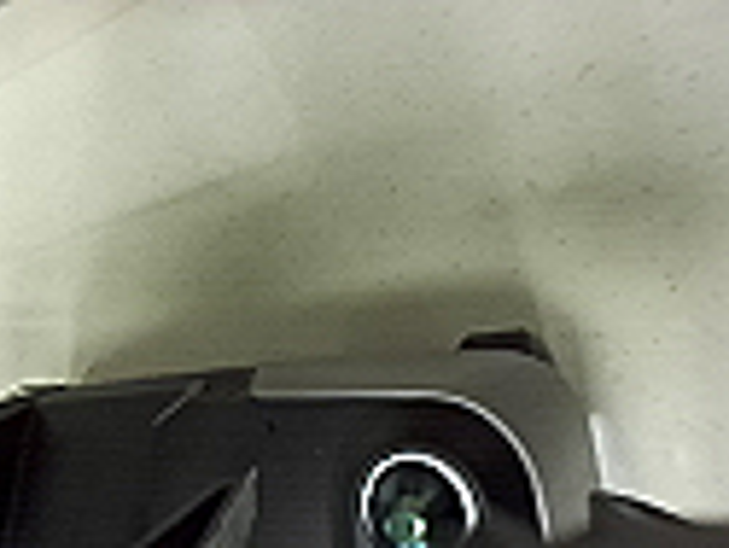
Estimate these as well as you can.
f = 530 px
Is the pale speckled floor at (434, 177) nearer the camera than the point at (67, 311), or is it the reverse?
The pale speckled floor at (434, 177).
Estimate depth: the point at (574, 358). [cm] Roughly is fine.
48 centimetres.
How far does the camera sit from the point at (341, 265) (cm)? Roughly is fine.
59 centimetres.
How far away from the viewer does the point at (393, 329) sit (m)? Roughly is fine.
0.56 metres.
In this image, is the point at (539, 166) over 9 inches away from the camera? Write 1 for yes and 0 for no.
1
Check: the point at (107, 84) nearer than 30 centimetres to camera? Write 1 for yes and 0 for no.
0
